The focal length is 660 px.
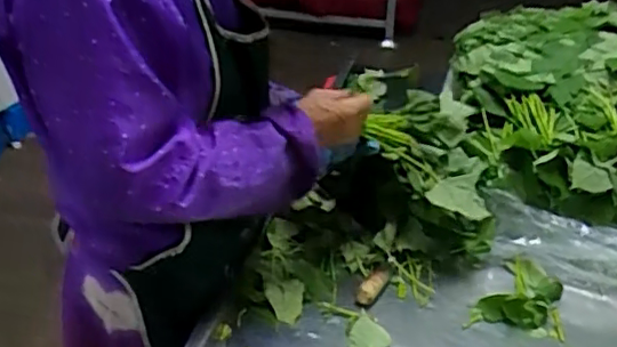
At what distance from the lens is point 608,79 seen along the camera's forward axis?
3.692ft

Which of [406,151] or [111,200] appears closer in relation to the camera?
[111,200]

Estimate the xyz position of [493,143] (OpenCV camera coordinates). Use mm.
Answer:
(301, -50, 1065)

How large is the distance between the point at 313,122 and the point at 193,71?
6.15 inches

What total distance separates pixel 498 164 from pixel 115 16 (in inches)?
23.23

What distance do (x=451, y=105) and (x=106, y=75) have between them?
55.7cm

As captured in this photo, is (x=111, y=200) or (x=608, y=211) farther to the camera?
(x=608, y=211)

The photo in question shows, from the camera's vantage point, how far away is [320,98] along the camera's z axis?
2.922ft

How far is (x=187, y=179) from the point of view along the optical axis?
2.412ft

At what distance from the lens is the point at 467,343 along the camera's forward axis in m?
0.843

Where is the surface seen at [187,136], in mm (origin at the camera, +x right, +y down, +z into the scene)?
(-129, -40, 733)

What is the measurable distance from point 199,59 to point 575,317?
2.152 feet

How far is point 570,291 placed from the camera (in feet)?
3.151

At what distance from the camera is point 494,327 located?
0.859 m

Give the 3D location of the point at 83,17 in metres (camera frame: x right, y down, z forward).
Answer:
(-0.222, -0.154, 0.690)

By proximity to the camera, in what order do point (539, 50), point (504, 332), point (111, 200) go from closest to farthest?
point (111, 200) → point (504, 332) → point (539, 50)

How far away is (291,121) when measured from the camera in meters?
0.825

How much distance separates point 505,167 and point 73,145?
0.608 metres

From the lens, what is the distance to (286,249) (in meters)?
1.002

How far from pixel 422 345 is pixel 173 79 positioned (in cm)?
45.6

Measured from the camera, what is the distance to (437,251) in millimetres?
998

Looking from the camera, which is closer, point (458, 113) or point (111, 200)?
point (111, 200)

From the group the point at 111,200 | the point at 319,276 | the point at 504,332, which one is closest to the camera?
the point at 111,200
